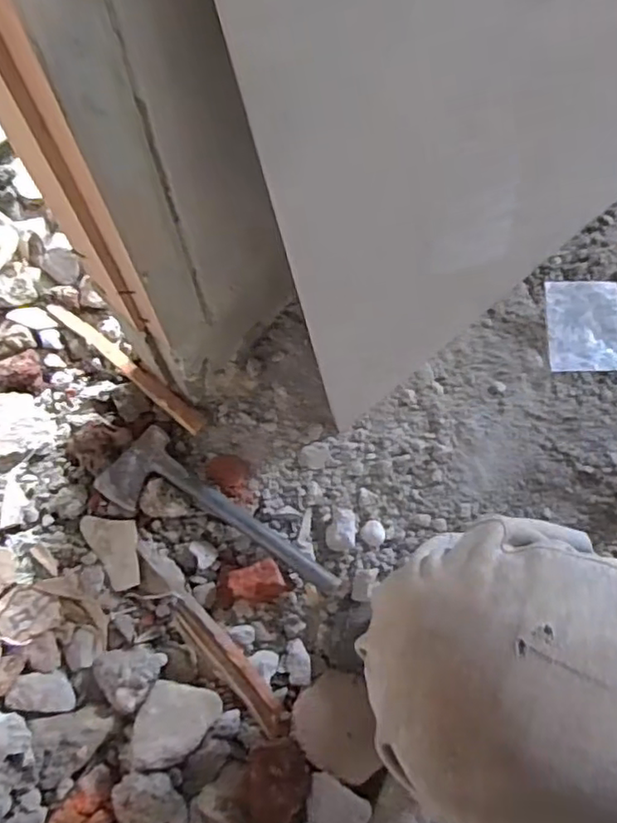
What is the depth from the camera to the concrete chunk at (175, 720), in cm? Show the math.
Edge pixels: (136, 716), (220, 716)
Actual size parallel to the image plane ≈ 8.5 cm
Apparent size = 220 - 136 = 84 px
Focal length ≈ 640 px
Distance = focal length · actual size / apparent size = 640 · 8.5 / 84 = 64.8 cm
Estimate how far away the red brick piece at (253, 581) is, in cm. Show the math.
Edge pixels: (217, 596), (283, 577)
Actual size parallel to the image plane ≈ 7.4 cm
Apparent size = √((283 - 217)² + (596 - 577)²) = 69 px
Distance = focal length · actual size / apparent size = 640 · 7.4 / 69 = 68.6 cm
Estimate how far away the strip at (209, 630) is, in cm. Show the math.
Edge pixels: (137, 547), (282, 734)
Actual size parallel to the image plane ≈ 25.0 cm
Apparent size = √((282 - 137)² + (734 - 547)²) = 237 px
Distance = focal length · actual size / apparent size = 640 · 25.0 / 237 = 67.5 cm
